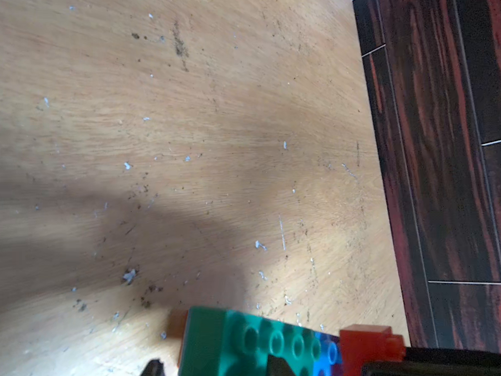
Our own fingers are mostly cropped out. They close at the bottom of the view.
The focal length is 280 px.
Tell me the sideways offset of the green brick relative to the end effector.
right 0.008 metres

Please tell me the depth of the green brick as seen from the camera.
~0.094 metres

